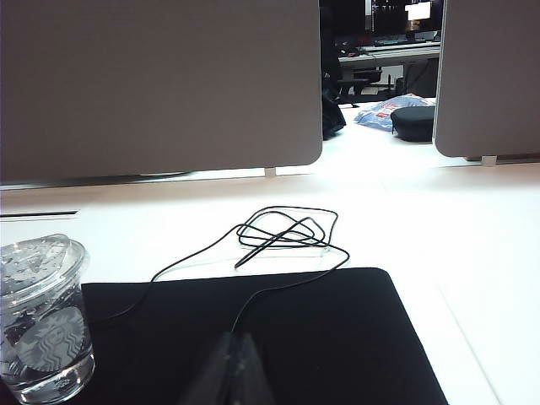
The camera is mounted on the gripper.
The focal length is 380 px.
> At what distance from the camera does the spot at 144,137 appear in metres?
approx. 0.731 metres
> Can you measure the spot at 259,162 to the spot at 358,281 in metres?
approx. 0.385 metres
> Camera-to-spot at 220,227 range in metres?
approx. 0.576 metres
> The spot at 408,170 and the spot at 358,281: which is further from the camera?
the spot at 408,170
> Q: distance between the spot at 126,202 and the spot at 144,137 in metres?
approx. 0.130 metres
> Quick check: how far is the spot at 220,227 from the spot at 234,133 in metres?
approx. 0.219 metres
